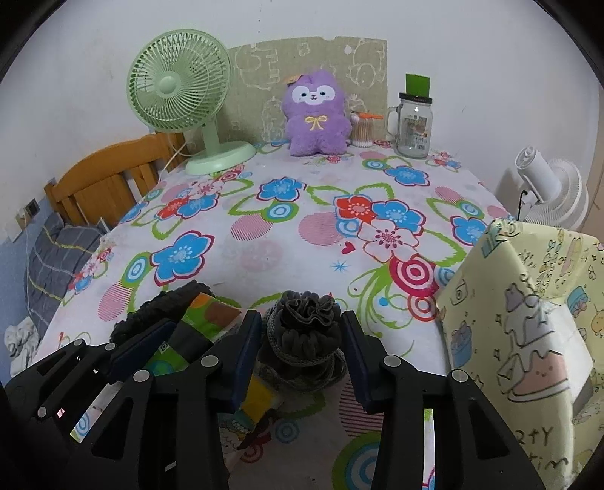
### Would you say the spot at (x=390, y=341) or the spot at (x=242, y=359) is farther from the camera? Return JSON.
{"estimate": "spot at (x=390, y=341)"}

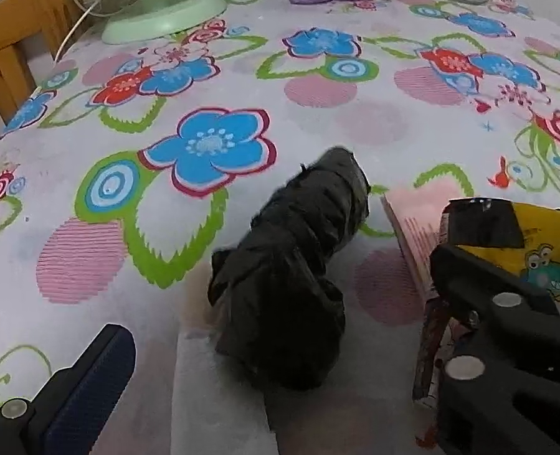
### Would you say the spot at (x=420, y=164) or the spot at (x=519, y=7) is farther from the camera? Return JSON.
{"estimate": "spot at (x=519, y=7)"}

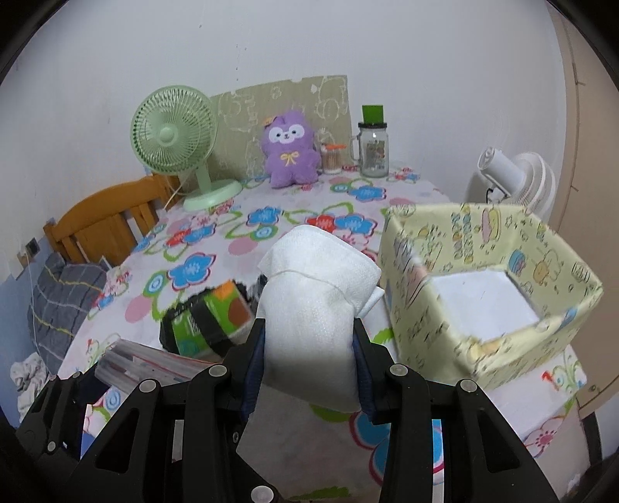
### Would you say the spot at (x=273, y=399) or the spot at (x=281, y=140) is farther from the camera? Return JSON.
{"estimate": "spot at (x=281, y=140)"}

